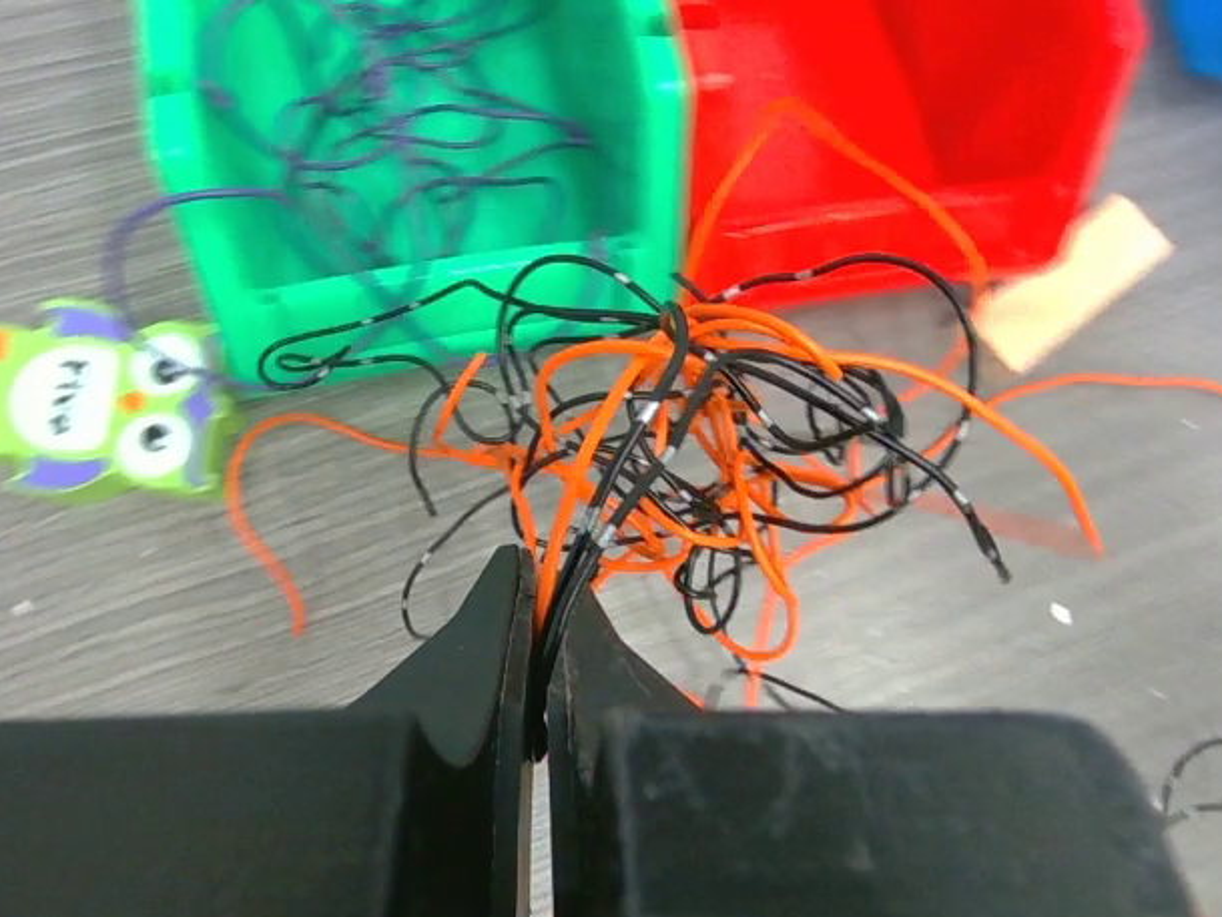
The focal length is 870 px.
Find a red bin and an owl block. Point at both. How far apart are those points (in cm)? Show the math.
Red bin: pixel (970, 89), depth ≈ 27.1 cm
Owl block: pixel (107, 422), depth ≈ 23.2 cm
Difference in the image plane ≈ 27.3 cm
Depth difference = 27.1 - 23.2 = 3.9 cm
Straight-line distance = sqrt(difference in the image plane^2 + depth difference^2) = sqrt(27.3^2 + 3.9^2) = 27.6 cm
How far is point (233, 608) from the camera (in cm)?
24.4
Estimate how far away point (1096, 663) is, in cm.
26.5
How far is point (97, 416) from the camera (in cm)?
23.2
